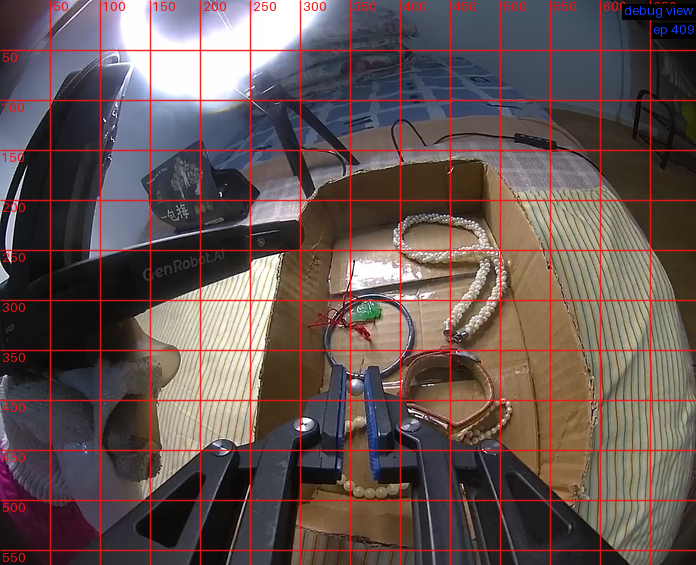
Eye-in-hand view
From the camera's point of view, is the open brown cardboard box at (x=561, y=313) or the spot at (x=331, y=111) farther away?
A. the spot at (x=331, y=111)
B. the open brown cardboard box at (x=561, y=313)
A
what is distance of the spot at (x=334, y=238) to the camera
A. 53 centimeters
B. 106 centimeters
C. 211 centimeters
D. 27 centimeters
D
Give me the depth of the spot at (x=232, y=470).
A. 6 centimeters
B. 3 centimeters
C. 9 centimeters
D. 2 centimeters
A
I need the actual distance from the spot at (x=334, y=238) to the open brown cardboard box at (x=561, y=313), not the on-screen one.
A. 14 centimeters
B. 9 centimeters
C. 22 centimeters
C
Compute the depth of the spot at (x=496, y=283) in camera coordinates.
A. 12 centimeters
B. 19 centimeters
B
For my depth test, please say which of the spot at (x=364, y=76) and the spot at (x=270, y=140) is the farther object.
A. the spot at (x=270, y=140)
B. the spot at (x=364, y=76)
B
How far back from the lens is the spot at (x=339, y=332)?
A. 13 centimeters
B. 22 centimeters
B
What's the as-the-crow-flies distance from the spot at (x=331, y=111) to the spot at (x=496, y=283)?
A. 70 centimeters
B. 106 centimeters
A
